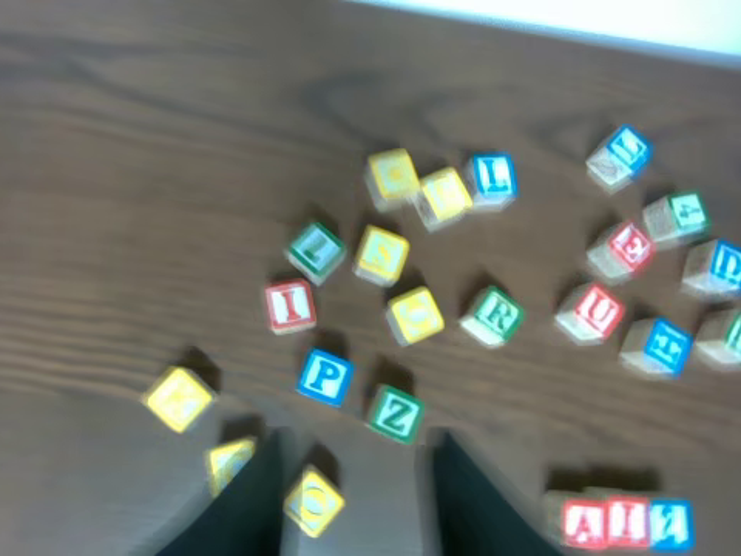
Q: To slide the yellow block seen at (176, 399) toward the blue block seen at (328, 371), which way should I push it, left or right, from the camera's view?
A: Right.
Q: If the yellow block seen at (176, 399) slid steadily leftward across the picture while the blue block seen at (328, 371) stayed put, would their side-to-side gap shrink at first?
A: No.
